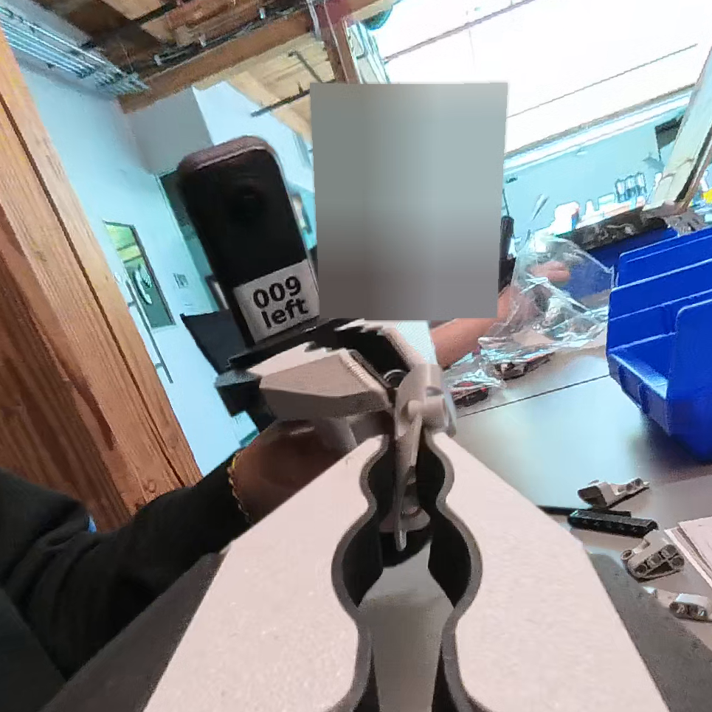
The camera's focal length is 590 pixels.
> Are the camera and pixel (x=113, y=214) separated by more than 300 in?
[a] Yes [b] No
[b]
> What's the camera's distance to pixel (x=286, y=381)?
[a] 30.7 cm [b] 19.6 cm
[b]
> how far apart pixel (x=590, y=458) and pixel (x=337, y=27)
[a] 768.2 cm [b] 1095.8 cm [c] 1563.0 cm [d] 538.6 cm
[d]
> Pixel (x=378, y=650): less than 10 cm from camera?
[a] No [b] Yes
[a]
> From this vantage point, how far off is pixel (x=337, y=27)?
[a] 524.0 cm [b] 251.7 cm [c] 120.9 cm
[a]
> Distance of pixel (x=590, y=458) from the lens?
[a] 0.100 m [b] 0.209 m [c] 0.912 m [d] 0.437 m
[d]
